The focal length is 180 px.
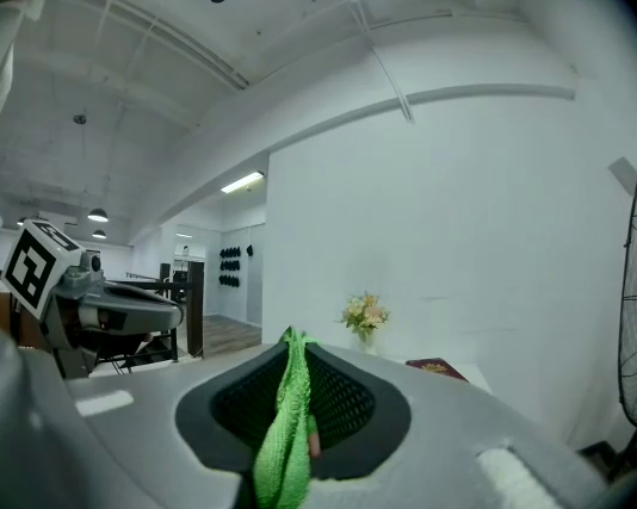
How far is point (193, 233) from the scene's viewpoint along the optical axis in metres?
4.190

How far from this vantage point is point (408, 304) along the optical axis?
0.770 metres

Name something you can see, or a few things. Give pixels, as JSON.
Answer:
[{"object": "green cloth", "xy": [288, 435]}]

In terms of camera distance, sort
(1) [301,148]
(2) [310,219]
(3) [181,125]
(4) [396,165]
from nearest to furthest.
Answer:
1. (4) [396,165]
2. (2) [310,219]
3. (1) [301,148]
4. (3) [181,125]

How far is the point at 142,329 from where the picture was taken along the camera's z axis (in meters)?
0.121

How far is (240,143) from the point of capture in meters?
1.465

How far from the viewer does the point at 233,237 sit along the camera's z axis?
445.8 cm

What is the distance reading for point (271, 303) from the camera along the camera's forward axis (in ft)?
3.731

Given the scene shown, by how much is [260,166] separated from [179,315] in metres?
1.636

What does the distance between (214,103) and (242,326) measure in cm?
425.9

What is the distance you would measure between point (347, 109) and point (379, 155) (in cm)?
41.2

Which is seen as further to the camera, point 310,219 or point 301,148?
point 301,148

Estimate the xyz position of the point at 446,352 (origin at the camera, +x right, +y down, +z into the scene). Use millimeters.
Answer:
(570, 420, 656)

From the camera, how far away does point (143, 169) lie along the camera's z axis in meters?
2.910

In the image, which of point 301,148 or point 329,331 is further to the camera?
point 301,148

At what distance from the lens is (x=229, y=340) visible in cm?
274.1

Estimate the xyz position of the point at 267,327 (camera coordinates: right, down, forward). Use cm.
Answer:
(-33.4, 49.2, 112.6)

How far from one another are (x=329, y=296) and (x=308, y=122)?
116.7 cm
